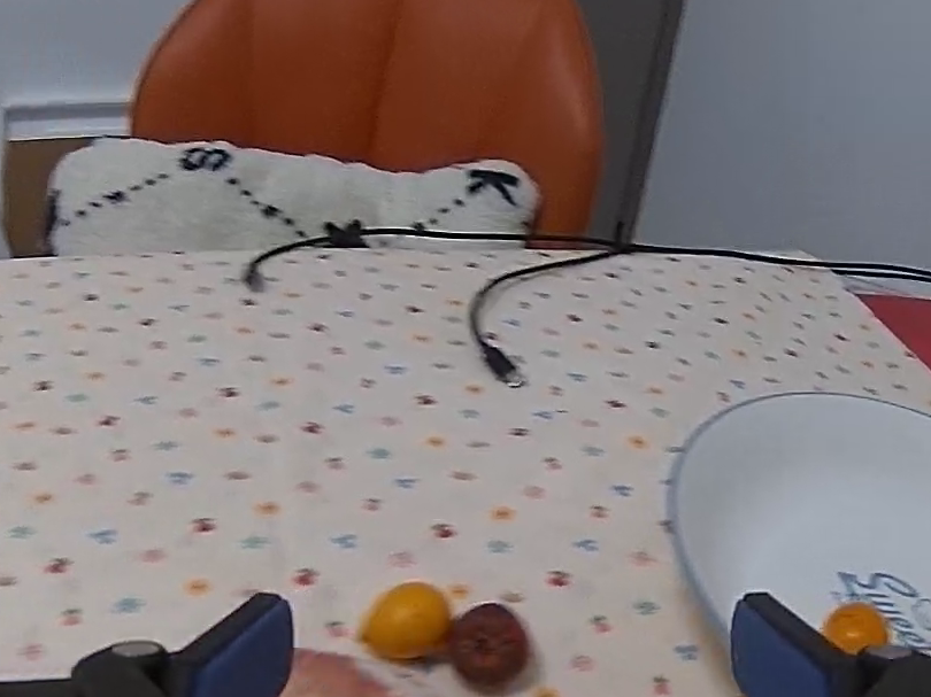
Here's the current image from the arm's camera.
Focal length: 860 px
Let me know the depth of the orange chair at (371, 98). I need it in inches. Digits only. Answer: 33.5
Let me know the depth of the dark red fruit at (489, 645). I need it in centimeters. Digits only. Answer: 24.9
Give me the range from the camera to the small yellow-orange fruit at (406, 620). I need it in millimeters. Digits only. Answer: 253
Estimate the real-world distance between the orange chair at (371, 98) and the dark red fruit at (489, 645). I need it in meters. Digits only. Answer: 0.733
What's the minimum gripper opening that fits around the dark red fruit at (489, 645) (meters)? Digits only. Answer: 0.025
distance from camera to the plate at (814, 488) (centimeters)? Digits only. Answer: 34.9
